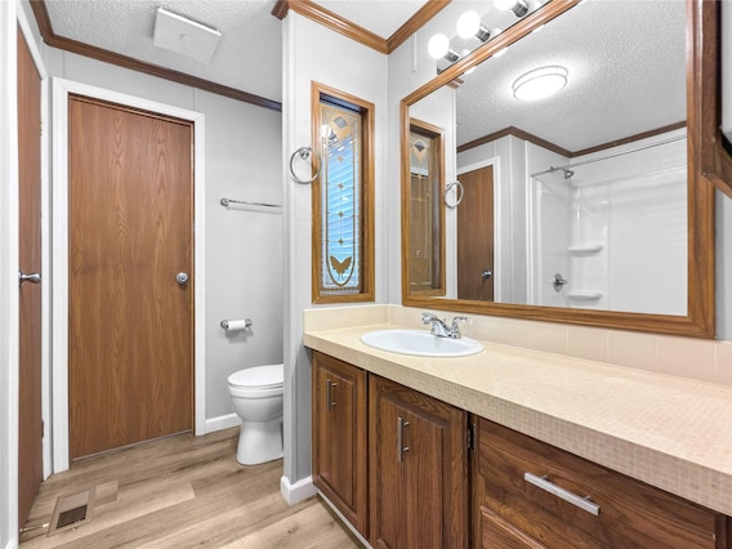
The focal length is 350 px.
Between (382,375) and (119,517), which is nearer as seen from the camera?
(382,375)

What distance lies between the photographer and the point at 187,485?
1751mm

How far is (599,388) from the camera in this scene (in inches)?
35.8

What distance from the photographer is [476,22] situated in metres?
1.49

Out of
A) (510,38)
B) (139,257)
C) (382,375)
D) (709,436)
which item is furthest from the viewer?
(139,257)

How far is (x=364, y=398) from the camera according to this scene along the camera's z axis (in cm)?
129

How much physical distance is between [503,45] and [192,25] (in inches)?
59.6

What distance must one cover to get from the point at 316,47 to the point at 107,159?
4.54 feet

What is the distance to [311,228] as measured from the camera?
1.69 meters

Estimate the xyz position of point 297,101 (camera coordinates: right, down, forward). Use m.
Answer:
(-0.33, -0.83, 1.66)

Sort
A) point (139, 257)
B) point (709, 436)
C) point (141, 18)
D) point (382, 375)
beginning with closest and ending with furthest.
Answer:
point (709, 436) < point (382, 375) < point (141, 18) < point (139, 257)

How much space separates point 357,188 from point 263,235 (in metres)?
0.97

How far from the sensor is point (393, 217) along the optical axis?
1928 mm

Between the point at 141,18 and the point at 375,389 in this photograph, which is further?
the point at 141,18

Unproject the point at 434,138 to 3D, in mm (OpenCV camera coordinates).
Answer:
(345, -683, 1764)

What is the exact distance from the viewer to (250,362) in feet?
8.14

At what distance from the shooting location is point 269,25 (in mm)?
1825

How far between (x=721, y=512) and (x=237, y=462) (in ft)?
6.67

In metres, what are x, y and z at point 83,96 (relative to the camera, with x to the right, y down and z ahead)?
(-1.61, -1.01, 1.95)

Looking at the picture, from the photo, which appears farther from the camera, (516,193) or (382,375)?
(516,193)

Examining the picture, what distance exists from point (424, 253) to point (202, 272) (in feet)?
4.76

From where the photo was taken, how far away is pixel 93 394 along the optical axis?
78.1 inches

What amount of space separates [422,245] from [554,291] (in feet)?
2.31
